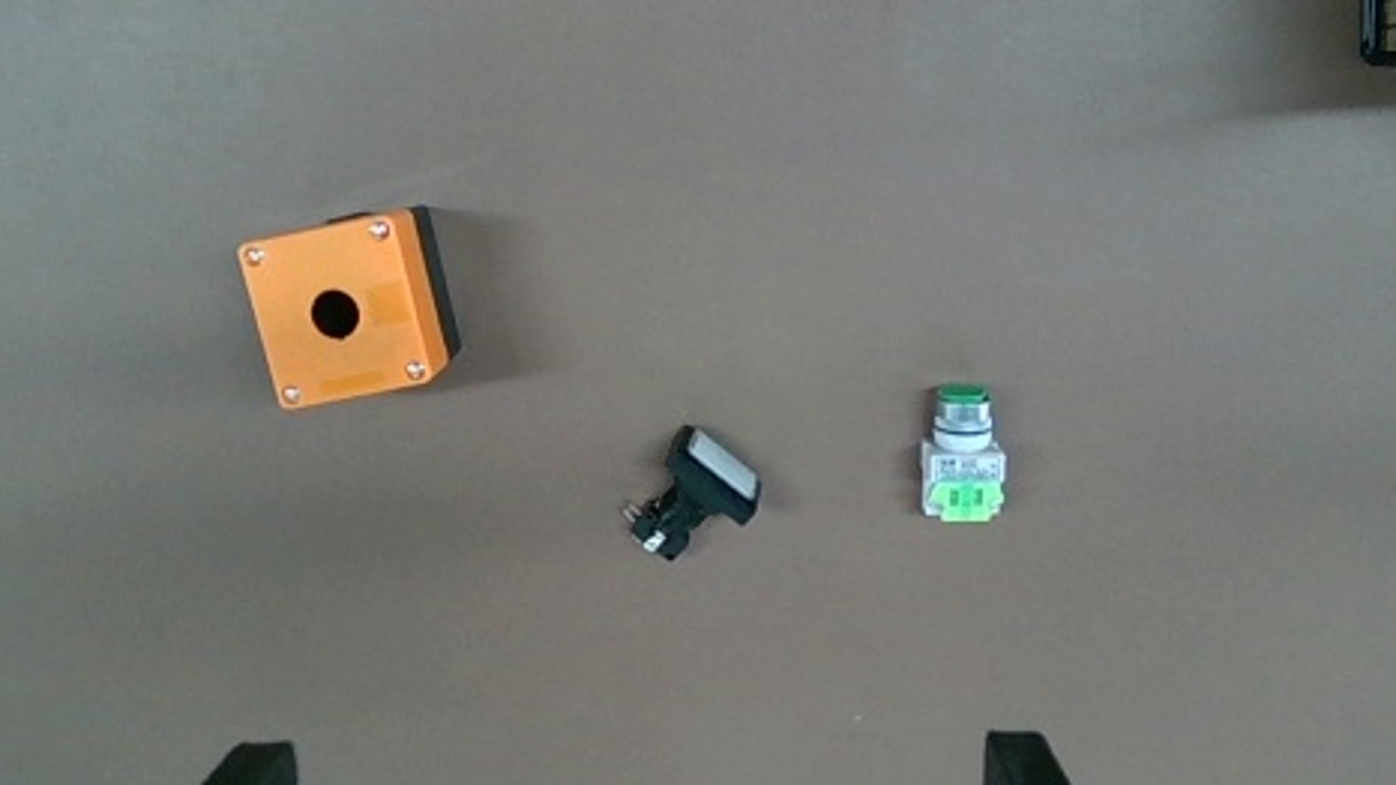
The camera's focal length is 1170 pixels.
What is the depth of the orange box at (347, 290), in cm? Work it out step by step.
Actual size ≈ 7.7 cm
Endpoints: (331, 224), (372, 393)
Size in pixels = √((372 − 331)² + (393 − 224)²) = 174 px
Distance from the camera = focal length × actual size / size in pixels = 1170 × 7.7 / 174 = 51.8 cm
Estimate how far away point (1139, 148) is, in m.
0.560
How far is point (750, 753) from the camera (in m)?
0.621
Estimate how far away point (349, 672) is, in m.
0.612
